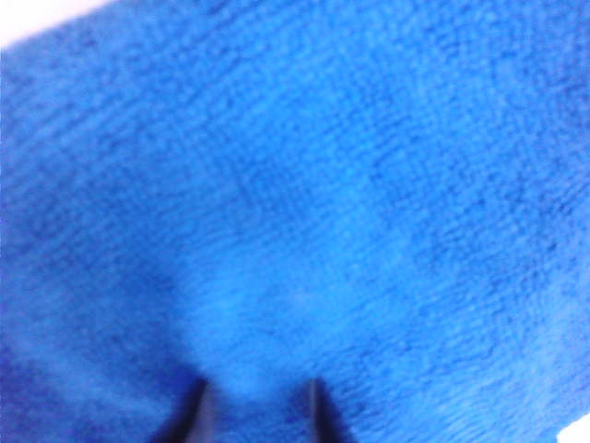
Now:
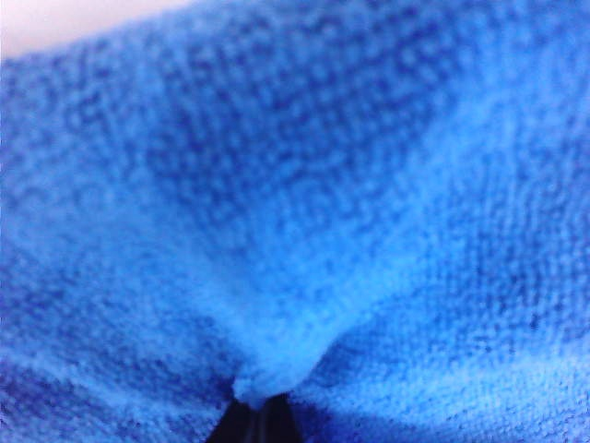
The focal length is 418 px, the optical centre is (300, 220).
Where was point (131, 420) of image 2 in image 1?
out of view
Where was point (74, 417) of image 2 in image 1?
out of view
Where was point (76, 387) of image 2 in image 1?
out of view
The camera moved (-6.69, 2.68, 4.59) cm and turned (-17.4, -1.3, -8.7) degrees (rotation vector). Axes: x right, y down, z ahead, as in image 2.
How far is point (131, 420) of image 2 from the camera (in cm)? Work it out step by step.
In image 1: out of view, so can't triangulate
Estimated depth ≈ 10.5 cm
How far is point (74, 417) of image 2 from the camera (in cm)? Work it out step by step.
In image 1: out of view, so can't triangulate
Estimated depth ≈ 10.5 cm
